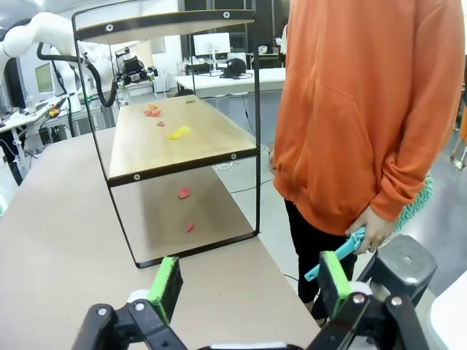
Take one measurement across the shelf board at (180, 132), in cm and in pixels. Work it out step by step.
Actual size ~ 20.4 cm
Opposite edges: (113, 147), (232, 121)
Size in pixels = sqrt((232 - 113)**2 + (147 - 121)**2) = 122 px
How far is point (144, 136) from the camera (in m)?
0.413
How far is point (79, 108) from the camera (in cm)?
200.3
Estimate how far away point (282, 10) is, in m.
5.346
